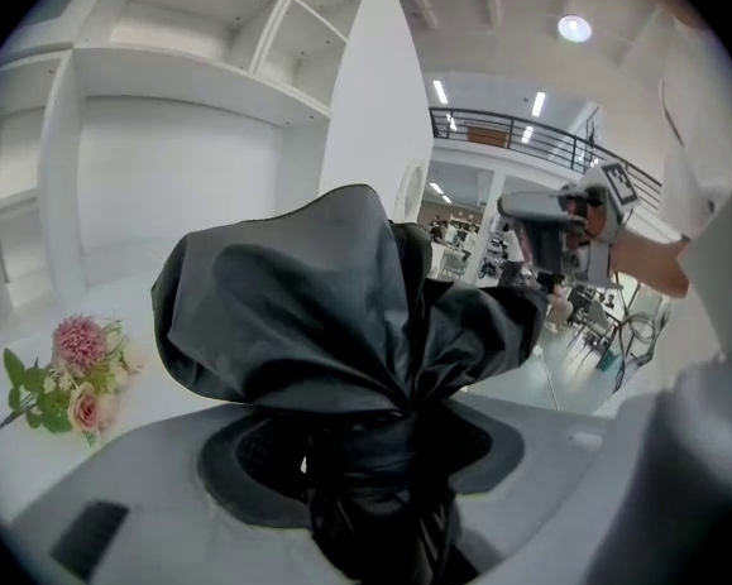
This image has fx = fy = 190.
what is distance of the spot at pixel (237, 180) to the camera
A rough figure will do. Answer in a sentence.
The z-distance from the camera to the spot at pixel (237, 180) is 54 cm.
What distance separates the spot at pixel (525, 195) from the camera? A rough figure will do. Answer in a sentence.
In this image, the depth of the spot at pixel (525, 195) is roughly 17 cm.
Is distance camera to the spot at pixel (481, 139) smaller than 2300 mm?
nope
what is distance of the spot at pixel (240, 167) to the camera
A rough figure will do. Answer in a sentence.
The distance from the camera to the spot at pixel (240, 167) is 53 cm.
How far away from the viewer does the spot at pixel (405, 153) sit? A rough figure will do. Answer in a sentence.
From the viewpoint of this photo, the spot at pixel (405, 153) is 151 cm away.
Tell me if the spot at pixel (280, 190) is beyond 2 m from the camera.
nope
